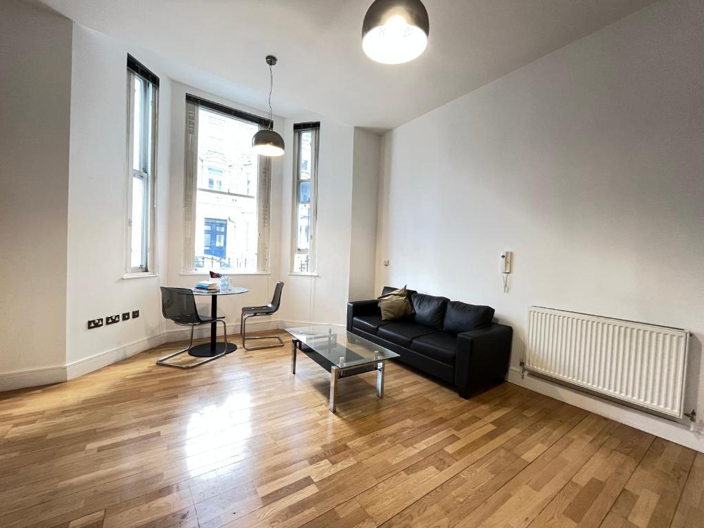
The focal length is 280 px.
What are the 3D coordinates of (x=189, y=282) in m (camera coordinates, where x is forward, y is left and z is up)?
(4.32, 2.48, -0.29)

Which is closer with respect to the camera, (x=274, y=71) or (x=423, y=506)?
(x=423, y=506)

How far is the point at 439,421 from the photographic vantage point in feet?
7.73

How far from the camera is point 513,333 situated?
123 inches

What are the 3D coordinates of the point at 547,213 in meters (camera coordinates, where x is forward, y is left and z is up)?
(2.88, -1.99, 0.51)

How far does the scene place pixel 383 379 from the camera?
9.18 feet

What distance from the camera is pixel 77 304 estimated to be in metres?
2.88

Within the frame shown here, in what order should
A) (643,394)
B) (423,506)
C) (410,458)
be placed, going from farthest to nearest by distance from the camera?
1. (643,394)
2. (410,458)
3. (423,506)

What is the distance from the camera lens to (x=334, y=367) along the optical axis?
2.39m

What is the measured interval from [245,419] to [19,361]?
2.26m

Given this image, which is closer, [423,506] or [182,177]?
[423,506]

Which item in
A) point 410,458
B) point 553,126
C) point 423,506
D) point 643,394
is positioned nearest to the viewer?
point 423,506

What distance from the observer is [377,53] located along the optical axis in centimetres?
165

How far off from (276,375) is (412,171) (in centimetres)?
342

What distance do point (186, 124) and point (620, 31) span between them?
16.7 ft

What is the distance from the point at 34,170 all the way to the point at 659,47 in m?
5.42

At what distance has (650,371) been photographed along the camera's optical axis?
221 centimetres

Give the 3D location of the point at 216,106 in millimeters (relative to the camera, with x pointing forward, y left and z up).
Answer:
(4461, 2137, 2472)

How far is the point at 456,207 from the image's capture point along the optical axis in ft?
12.2

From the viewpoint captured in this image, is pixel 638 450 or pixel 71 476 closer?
pixel 71 476

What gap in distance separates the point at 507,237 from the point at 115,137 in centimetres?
459

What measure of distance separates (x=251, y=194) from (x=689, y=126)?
5068 mm

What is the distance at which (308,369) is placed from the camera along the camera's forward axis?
3.31 m
